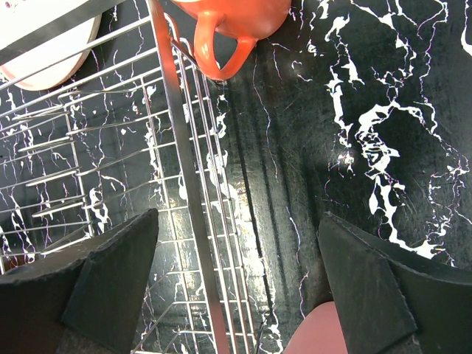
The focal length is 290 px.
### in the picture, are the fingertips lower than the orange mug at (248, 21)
yes

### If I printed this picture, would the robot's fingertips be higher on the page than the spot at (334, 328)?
yes

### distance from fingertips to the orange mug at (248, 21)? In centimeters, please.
13.4 cm

